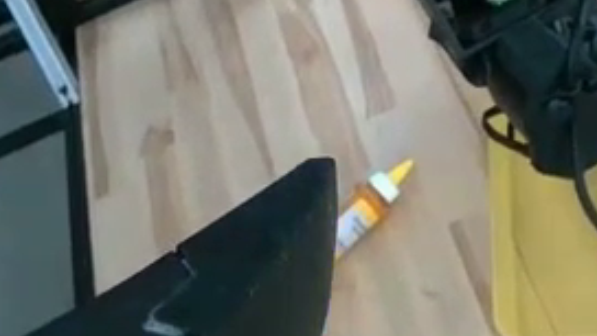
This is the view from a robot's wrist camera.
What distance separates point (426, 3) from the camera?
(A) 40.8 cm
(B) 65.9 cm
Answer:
A
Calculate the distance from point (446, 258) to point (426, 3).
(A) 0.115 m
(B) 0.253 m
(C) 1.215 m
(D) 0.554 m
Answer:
B
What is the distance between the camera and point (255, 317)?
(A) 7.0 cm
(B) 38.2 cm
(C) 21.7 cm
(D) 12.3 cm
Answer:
A
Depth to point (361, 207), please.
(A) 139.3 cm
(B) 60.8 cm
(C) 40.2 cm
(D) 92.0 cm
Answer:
B
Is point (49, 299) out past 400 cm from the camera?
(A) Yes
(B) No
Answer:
B
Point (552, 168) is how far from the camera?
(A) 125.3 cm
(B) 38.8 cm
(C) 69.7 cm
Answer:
B
